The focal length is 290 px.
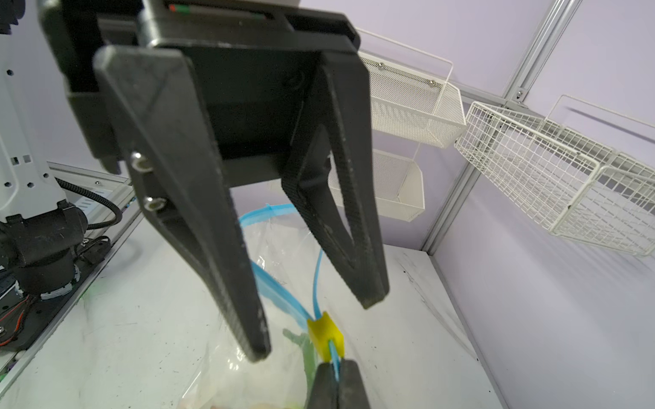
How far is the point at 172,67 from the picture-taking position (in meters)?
0.077

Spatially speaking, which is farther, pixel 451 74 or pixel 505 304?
pixel 451 74

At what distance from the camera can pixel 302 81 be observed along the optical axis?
4.34 inches

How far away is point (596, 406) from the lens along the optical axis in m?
0.380

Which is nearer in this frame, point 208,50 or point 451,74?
point 208,50

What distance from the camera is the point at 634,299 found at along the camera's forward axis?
36.7cm

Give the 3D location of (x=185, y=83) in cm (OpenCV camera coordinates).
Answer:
(-3.8, -3.0, 7.8)

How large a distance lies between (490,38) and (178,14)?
676 mm

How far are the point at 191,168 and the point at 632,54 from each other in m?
0.647

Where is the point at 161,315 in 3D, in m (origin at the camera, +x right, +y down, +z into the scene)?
(-0.264, 0.165, 0.458)

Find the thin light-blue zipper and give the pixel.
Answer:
[315, 275]

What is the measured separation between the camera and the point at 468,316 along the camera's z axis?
0.646 meters

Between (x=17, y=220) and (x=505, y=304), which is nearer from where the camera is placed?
(x=17, y=220)

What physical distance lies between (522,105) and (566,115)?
0.374 ft

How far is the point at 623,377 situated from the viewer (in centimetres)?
36.0

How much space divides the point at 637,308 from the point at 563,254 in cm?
11.9

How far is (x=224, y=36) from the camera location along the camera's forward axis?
89mm

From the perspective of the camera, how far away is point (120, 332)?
420 mm
